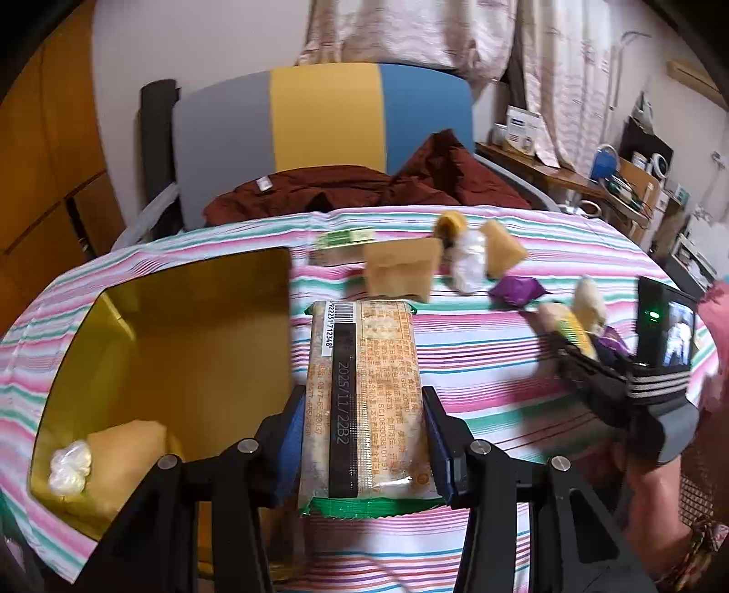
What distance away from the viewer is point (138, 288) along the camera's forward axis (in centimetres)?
26.2

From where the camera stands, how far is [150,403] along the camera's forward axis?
0.202 meters

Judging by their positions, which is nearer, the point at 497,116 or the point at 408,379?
the point at 408,379

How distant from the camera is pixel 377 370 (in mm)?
116

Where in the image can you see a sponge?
[123, 456]

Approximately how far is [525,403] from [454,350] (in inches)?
3.32

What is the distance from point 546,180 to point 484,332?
3.139ft

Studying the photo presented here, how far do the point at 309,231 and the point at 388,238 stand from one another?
11.7 cm

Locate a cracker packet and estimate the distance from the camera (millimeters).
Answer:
(365,392), 109 millimeters

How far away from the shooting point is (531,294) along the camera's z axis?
0.914 ft

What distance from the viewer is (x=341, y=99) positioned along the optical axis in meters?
0.730

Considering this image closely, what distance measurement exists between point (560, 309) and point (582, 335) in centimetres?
3.9

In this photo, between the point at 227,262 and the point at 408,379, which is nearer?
the point at 408,379

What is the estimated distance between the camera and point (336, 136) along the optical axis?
79.8 cm

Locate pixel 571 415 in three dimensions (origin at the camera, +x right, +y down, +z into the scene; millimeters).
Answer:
(192, 89, 192)

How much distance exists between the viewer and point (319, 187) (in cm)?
83.5

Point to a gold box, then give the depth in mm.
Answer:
[173,365], 233 mm

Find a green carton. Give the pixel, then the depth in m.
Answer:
(342,240), 0.322 m

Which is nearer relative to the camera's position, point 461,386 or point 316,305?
point 316,305

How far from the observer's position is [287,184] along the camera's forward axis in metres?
0.802

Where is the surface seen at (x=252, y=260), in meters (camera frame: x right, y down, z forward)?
(-0.115, -0.061, 0.273)
